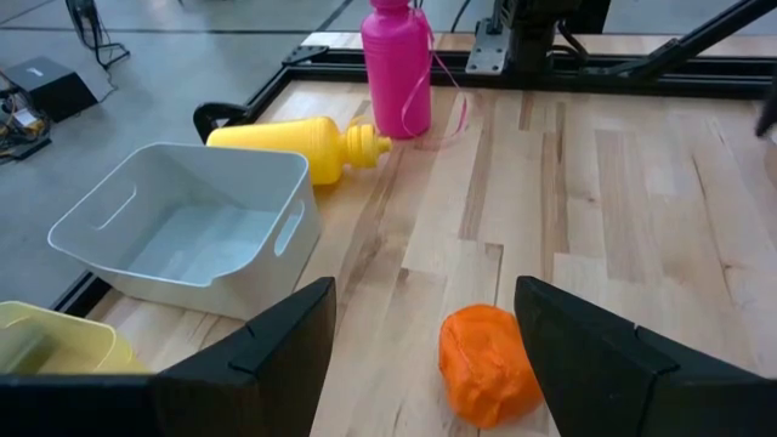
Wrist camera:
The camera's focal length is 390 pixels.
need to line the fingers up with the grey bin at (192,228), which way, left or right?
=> left
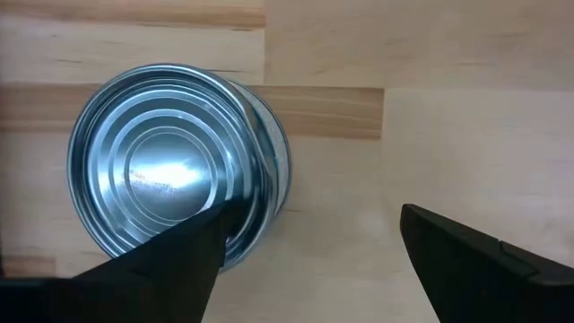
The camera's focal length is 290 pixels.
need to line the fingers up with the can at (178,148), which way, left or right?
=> left
